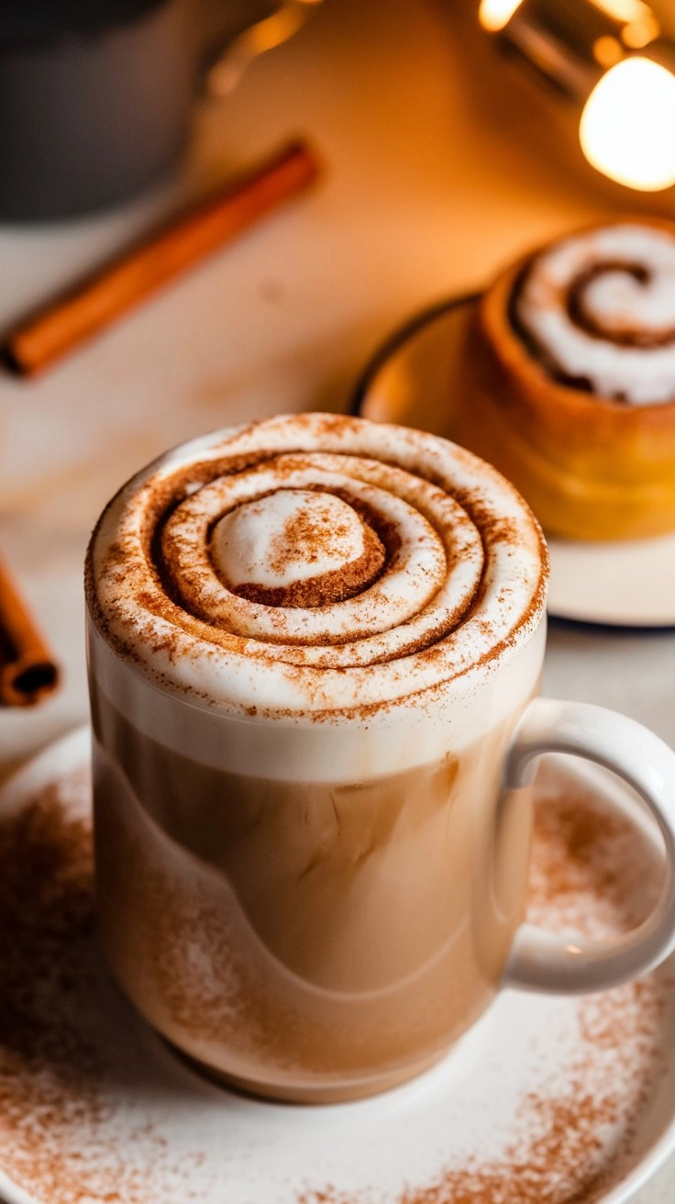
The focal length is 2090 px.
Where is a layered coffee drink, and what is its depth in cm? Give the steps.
Pixel: (313, 747)
Endpoints: (304, 1098), (323, 414)
Apparent size = √((323 − 304)² + (1098 − 414)²) = 684 px
Actual size ≈ 12.4 cm
Depth = focal length × actual size ÷ apparent size = 2090 × 12.4 ÷ 684 = 37.9 cm
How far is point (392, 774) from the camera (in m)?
0.364
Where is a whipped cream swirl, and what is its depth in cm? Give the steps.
Pixel: (315, 566)
Endpoints: (87, 577), (545, 559)
Apparent size = √((545 − 87)² + (577 − 559)²) = 458 px
Actual size ≈ 8.3 cm
Depth = focal length × actual size ÷ apparent size = 2090 × 8.3 ÷ 458 = 37.9 cm
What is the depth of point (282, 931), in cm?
38.1
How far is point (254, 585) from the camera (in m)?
0.376
